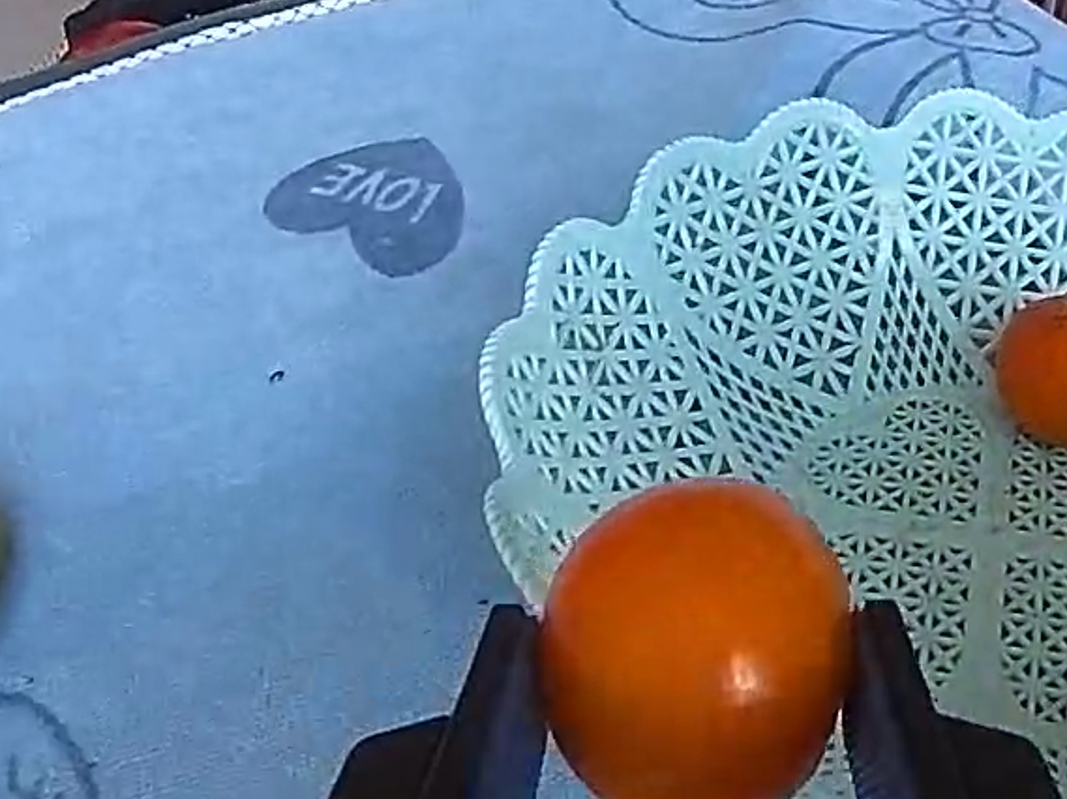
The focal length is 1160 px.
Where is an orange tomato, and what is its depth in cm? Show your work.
Location: (700, 614)
Opposite edges: (539, 655), (850, 655)
Size in the image = 850 - 539 = 311 px
Physical size ≈ 3.1 cm
Depth = focal length × physical size / size in the image = 1160 × 3.1 / 311 = 11.6 cm
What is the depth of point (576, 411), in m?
0.24
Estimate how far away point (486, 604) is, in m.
0.25
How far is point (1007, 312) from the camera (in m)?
0.30
